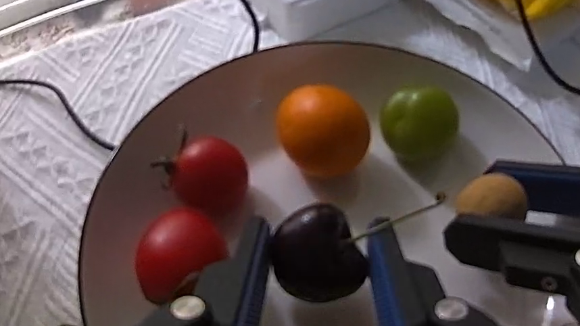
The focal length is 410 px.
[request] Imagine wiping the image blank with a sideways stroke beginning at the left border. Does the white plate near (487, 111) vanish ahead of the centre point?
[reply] No.
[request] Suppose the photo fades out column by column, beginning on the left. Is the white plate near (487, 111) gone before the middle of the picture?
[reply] No.
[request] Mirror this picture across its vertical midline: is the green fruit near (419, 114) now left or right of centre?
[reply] Left.
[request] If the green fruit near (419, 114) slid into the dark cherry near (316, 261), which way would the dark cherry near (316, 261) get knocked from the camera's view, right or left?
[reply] Left.
